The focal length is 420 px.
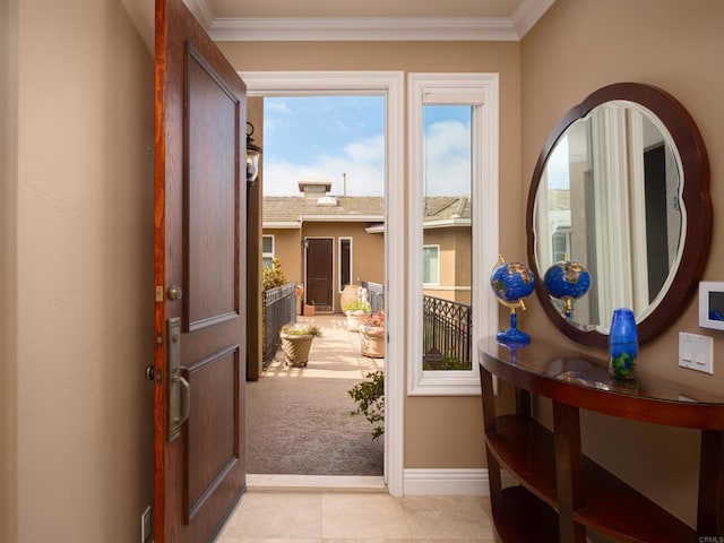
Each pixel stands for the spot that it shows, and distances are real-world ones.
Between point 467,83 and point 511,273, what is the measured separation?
48.7 inches

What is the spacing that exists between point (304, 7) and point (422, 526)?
115 inches

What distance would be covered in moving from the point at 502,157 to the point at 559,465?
1782 millimetres

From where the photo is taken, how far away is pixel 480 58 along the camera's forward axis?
257 centimetres

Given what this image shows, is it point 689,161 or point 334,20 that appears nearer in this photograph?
point 689,161

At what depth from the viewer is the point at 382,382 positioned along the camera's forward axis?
3.28m

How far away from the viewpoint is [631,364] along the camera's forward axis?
139 centimetres

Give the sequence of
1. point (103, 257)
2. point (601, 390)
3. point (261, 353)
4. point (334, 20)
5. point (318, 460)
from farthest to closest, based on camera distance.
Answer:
point (261, 353), point (318, 460), point (334, 20), point (103, 257), point (601, 390)

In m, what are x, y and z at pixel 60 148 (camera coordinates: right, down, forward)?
(-0.93, -0.38, 1.30)

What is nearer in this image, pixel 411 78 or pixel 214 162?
pixel 214 162

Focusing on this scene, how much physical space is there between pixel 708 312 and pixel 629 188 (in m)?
0.56

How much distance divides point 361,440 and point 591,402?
2.45m

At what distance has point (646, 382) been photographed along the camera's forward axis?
4.47 ft

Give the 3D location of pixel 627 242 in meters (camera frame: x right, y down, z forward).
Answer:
(1.04, -0.11, 1.65)

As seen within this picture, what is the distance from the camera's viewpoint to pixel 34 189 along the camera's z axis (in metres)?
1.20

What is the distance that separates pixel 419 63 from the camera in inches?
101

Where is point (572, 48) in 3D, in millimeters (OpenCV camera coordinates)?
(1025, -1085, 2051)

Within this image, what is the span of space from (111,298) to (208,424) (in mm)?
802

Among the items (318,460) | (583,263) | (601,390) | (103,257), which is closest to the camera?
(601,390)

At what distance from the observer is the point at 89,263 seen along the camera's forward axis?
1446mm

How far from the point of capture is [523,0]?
2326 millimetres

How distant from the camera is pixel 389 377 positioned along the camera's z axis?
2576mm

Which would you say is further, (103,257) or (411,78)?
(411,78)
